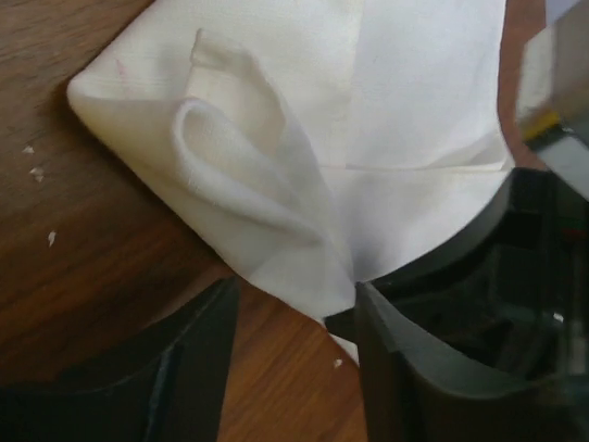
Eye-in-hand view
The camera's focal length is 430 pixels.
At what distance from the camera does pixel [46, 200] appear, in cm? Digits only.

13

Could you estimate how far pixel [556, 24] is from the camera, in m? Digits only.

0.09

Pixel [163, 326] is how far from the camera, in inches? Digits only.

4

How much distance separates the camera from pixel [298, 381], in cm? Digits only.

22

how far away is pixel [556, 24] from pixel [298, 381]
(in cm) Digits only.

19

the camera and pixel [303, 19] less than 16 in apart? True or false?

True

